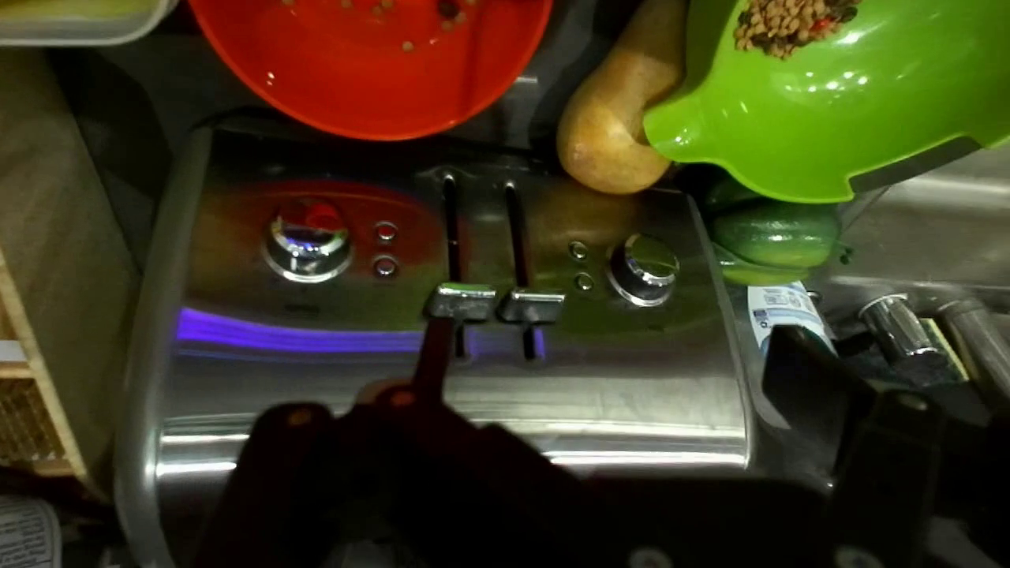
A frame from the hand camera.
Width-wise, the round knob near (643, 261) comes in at 3.3 centimetres.
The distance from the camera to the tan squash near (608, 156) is 28.5 centimetres.
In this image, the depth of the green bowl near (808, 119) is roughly 29.2 centimetres.
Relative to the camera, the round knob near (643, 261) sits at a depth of 28.8 centimetres.
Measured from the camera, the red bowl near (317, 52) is 26.6 centimetres away.
